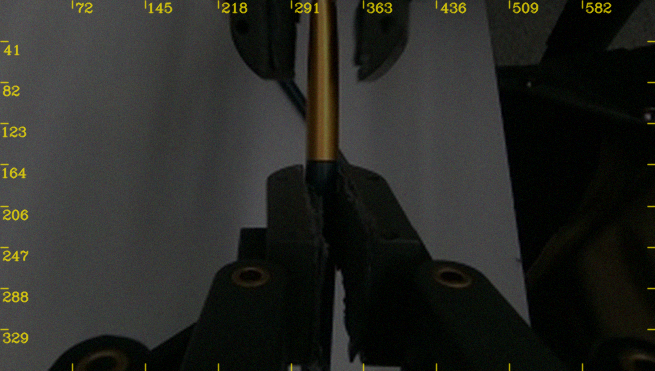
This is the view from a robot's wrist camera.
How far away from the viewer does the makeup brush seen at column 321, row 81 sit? approximately 96 millimeters
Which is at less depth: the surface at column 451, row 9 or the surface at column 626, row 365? the surface at column 626, row 365
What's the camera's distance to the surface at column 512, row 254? approximately 222 millimeters
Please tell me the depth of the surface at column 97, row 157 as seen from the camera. approximately 216 millimeters
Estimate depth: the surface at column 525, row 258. approximately 349 millimeters
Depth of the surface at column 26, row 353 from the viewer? approximately 184 millimeters
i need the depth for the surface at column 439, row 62 approximately 255 millimeters
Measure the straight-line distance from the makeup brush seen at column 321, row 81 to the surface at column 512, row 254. approximately 162 millimeters
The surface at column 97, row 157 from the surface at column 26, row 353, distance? approximately 93 millimeters
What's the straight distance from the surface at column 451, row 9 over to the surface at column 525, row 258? approximately 188 millimeters
